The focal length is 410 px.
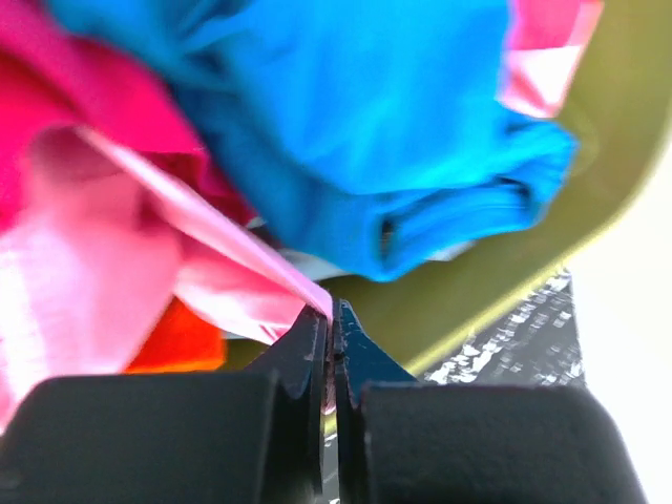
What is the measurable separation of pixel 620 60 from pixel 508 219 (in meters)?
0.145

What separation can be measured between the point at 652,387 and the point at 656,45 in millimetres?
521

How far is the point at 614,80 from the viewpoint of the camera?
25.1cm

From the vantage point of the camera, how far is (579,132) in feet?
0.882

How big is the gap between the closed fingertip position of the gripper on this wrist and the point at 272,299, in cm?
2.3

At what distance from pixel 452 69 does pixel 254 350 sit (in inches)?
5.91

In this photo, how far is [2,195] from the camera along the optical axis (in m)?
0.079

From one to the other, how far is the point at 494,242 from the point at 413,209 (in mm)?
81

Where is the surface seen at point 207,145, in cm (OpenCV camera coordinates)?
(-4.7, -4.0, 14.8)

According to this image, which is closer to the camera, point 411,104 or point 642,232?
point 411,104

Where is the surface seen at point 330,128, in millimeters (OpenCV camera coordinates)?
(-3, -43, 138)

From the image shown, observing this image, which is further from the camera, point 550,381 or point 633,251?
point 550,381

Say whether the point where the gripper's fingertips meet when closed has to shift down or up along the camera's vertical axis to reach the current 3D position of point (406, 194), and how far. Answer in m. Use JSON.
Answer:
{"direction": "up", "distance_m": 0.046}

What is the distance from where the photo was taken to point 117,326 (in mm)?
117

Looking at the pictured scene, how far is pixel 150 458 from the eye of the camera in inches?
1.15

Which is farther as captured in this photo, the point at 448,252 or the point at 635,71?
the point at 635,71

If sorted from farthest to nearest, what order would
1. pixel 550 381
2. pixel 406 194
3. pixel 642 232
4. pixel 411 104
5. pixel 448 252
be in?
pixel 550 381
pixel 642 232
pixel 448 252
pixel 406 194
pixel 411 104

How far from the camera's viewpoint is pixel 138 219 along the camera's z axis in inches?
5.04

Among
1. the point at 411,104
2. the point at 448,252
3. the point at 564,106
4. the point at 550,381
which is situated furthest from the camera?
the point at 550,381

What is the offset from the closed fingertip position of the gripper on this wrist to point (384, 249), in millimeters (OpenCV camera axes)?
(22, -22, 29)

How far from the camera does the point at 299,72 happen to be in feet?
0.393

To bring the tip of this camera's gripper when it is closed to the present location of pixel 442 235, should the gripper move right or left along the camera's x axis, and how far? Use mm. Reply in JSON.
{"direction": "right", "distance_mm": 49}

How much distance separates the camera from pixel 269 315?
0.467 ft

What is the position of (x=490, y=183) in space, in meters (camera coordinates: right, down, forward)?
(0.073, -0.035, 0.195)

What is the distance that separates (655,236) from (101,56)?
502 millimetres

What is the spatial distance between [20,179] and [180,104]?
0.066 m

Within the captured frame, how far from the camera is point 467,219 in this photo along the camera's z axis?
18.6 cm
